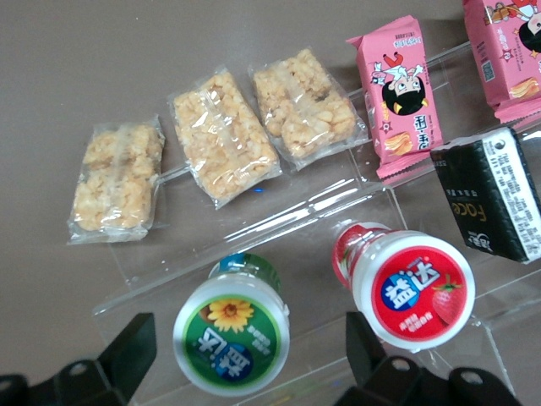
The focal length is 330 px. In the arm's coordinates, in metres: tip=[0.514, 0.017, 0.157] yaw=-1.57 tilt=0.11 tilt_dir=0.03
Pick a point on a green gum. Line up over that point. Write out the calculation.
Green gum: at (232, 334)
Where the gripper would land: (253, 315)
Offset right in the image ≈ -0.009 m
Offset up in the image ≈ -0.007 m
Image right, in the arm's axes = (cos(yaw), sin(yaw)) = (cos(-1.57), sin(-1.57)) = (0.001, -1.000)
Image up, in the arm's axes = (-sin(yaw), cos(yaw)) = (1.000, 0.001)
Move = offset right × image right + offset up × image up = -0.009 × (0.001, -1.000) + (-0.007) × (1.000, 0.001) = (-0.007, 0.009) m
Target = tip + move = (0.514, 0.017) + (-0.007, 0.009) = (0.507, 0.026) m
Distance to move = √((-0.007)² + 0.009²) = 0.011 m
Lined up before moving (within 0.02 m)? 0.011 < 0.02, so yes
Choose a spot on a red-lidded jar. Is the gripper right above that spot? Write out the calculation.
Red-lidded jar: at (413, 293)
Where the gripper would land: (253, 315)
Offset right in the image ≈ 0.075 m
Offset up in the image ≈ 0.010 m
Image right, in the arm's axes = (cos(yaw), sin(yaw)) = (cos(-1.57), sin(-1.57)) = (0.001, -1.000)
Image up, in the arm's axes = (-sin(yaw), cos(yaw)) = (1.000, 0.001)
Move = offset right × image right + offset up × image up = 0.075 × (0.001, -1.000) + 0.010 × (1.000, 0.001) = (0.010, -0.075) m
Target = tip + move = (0.514, 0.017) + (0.010, -0.075) = (0.524, -0.058) m
Distance to move = √(0.010² + (-0.075)²) = 0.076 m
Lined up (within 0.02 m)? 0.076 ≥ 0.02, so no
